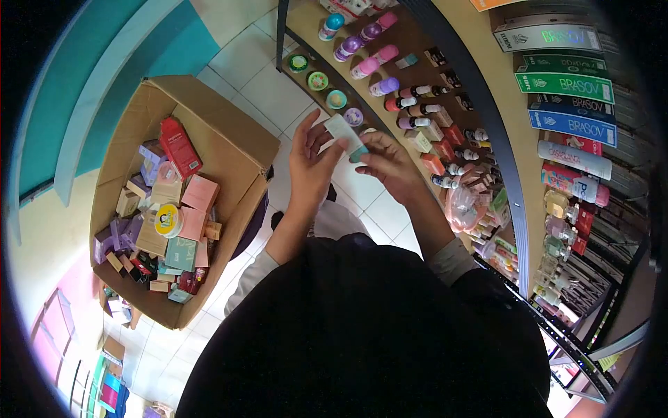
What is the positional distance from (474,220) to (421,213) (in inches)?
22.21

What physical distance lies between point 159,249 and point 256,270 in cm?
38.0

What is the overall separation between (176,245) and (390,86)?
65.1 cm

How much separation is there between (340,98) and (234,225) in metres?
0.636

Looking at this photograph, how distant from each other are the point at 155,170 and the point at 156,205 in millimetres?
113

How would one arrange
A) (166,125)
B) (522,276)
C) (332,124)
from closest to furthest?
1. (332,124)
2. (166,125)
3. (522,276)

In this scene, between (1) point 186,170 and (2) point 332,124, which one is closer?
(2) point 332,124

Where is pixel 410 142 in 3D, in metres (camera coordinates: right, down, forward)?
(0.219, -0.215, 0.572)

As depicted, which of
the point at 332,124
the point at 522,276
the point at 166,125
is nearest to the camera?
the point at 332,124

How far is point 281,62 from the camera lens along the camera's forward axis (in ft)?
2.343

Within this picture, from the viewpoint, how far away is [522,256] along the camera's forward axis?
1.287ft

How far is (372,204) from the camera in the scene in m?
1.210

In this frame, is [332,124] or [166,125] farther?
[166,125]

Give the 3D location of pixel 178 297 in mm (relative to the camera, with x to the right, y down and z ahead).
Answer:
(-482, 249, 490)

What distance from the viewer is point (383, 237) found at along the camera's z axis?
1.270 metres

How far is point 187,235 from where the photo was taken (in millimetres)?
443

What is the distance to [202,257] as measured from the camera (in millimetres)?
500

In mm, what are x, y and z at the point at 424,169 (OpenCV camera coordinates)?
(289, -153, 641)

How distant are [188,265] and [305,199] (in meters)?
0.396

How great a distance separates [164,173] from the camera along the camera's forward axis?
0.404 metres

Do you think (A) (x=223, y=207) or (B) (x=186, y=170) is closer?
(B) (x=186, y=170)

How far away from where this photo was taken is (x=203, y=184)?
45.5cm

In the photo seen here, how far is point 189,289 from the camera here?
1.575ft
